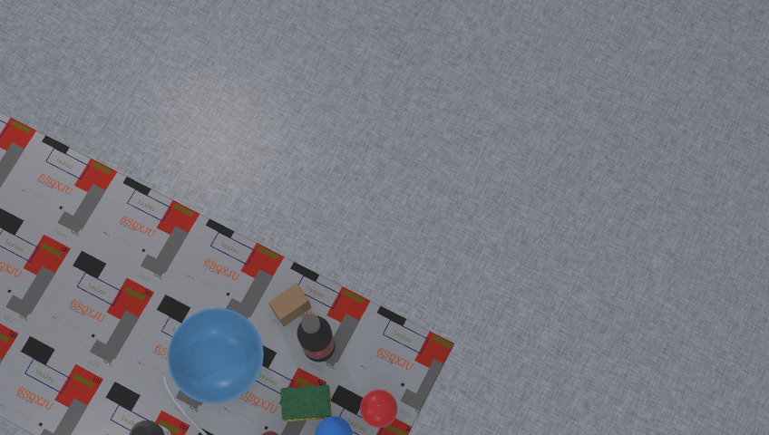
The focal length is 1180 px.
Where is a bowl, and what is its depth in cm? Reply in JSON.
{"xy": [215, 355], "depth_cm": 217.9}
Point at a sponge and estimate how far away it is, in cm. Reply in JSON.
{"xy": [306, 402], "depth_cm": 212.2}
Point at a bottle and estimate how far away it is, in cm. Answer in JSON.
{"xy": [316, 338], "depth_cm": 201.4}
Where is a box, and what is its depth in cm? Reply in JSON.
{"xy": [290, 304], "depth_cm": 213.6}
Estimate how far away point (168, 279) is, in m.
2.223
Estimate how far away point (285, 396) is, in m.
2.125
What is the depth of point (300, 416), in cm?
211.5
